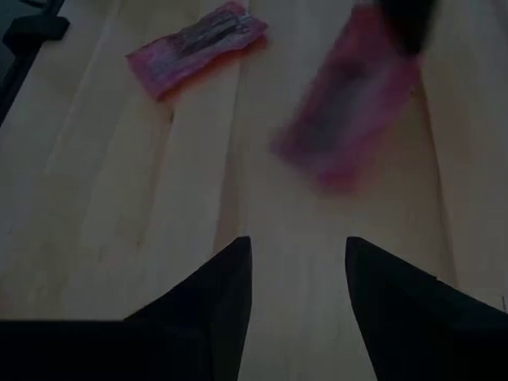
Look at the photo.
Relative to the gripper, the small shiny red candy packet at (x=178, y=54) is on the left.
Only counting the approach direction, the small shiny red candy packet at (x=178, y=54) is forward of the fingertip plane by 8.3in.
